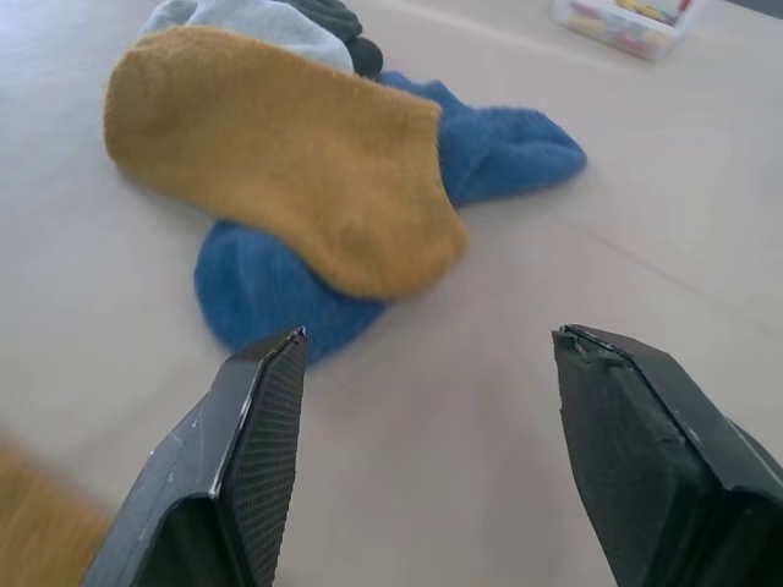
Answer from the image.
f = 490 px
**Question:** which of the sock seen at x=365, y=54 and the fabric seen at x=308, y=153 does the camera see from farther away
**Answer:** The sock

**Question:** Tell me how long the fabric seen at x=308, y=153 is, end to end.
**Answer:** 6 inches

